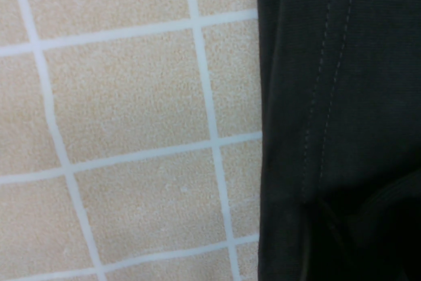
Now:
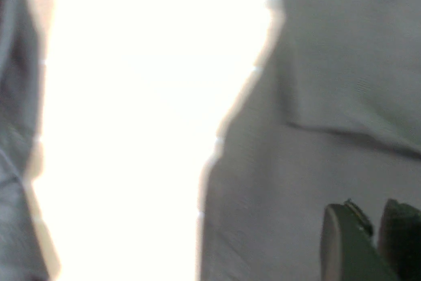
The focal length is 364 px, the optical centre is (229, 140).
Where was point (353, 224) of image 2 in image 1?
on the gripper
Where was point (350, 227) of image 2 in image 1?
on the gripper
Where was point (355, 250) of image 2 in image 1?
on the gripper
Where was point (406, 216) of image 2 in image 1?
on the gripper
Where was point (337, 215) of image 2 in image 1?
on the gripper
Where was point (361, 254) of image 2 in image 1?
on the gripper
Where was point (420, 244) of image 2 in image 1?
on the gripper
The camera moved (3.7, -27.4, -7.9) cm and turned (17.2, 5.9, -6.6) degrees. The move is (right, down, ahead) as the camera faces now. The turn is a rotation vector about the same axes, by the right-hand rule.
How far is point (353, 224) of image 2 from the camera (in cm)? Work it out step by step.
In image 1: it moves with the camera, so can't triangulate
Estimated depth ≈ 10.0 cm
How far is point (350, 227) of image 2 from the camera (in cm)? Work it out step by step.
In image 1: it moves with the camera, so can't triangulate
Estimated depth ≈ 9.8 cm
